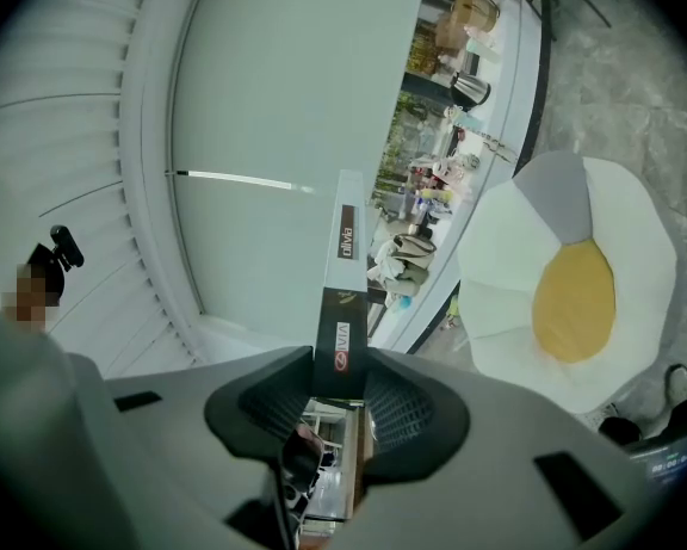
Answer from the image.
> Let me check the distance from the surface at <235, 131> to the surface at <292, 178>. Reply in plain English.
I get 54.5 centimetres.
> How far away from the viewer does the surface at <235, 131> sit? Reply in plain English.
I'd say 89.4 centimetres.
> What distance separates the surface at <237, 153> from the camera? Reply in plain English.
The surface at <237, 153> sits about 98.1 centimetres away.
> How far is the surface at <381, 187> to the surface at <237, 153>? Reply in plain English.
roughly 113.7 centimetres
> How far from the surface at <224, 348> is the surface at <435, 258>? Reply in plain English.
Straight line: 272.1 centimetres.
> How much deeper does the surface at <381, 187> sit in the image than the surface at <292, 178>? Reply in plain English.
31.7 centimetres.
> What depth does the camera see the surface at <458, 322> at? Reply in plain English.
I'd estimate 119.1 centimetres.
